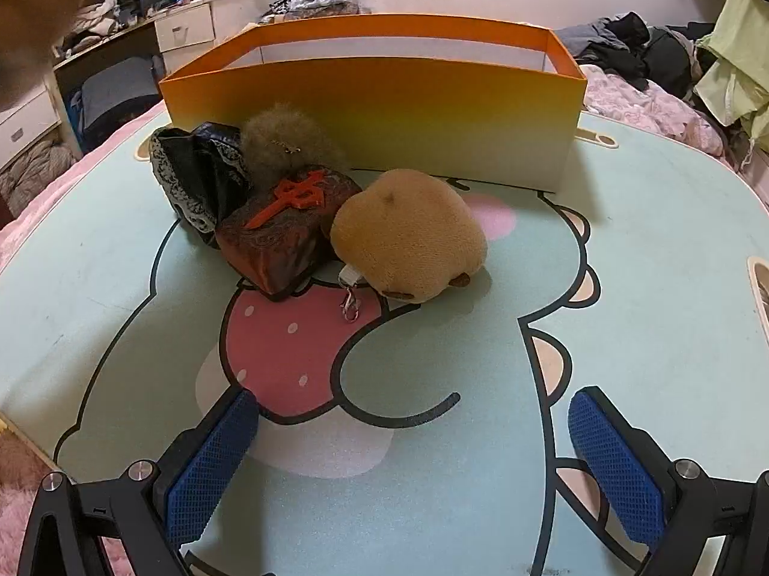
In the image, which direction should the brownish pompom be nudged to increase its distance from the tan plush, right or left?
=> Left
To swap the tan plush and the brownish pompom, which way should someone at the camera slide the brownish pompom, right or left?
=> Right
